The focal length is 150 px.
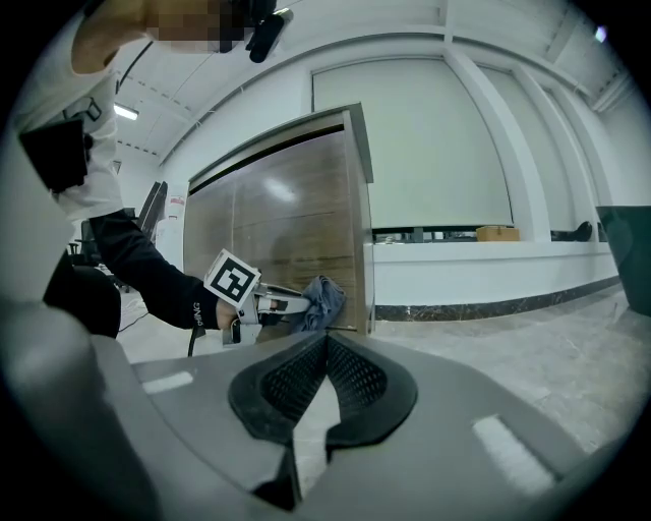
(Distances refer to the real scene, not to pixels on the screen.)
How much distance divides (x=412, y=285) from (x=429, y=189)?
642 millimetres

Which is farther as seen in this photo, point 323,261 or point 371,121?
point 371,121

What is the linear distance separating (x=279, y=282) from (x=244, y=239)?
16.5 centimetres

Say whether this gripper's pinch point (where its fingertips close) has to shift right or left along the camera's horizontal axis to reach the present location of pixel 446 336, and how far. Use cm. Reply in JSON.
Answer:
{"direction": "right", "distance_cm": 52.1}

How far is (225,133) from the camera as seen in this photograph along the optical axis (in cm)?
111.8

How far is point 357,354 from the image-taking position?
2.99 inches

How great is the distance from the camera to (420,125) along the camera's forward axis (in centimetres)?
84.3

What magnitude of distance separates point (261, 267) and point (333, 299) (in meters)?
0.204

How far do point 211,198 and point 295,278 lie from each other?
0.465 metres

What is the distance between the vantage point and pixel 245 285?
0.208 m

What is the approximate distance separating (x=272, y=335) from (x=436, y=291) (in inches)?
31.40

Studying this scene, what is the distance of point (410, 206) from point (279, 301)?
0.986 m

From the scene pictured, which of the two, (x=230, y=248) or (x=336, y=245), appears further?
(x=230, y=248)

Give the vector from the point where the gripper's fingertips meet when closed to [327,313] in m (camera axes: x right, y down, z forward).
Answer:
(0.002, 0.060, 0.179)

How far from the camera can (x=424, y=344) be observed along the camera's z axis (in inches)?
20.18

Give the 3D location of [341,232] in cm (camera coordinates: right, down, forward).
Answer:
(2.3, -4.6, 30.1)

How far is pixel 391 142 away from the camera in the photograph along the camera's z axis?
0.928m

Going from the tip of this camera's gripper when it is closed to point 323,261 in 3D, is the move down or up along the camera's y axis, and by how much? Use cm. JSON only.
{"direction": "up", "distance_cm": 4.2}

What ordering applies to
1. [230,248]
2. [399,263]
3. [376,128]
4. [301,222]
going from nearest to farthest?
[301,222] < [230,248] < [399,263] < [376,128]

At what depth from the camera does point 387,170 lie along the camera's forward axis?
0.949 meters

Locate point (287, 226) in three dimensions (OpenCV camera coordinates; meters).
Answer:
(-0.099, -0.068, 0.344)

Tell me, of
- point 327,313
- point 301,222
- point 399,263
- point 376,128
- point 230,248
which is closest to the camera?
point 327,313

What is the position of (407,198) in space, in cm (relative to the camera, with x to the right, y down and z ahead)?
(51.1, -37.4, 91.3)

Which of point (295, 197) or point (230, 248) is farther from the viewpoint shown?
point (230, 248)

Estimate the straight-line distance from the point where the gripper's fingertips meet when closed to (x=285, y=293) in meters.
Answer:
0.203

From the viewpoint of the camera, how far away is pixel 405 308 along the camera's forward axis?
748mm

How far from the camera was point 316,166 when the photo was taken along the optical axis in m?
0.321
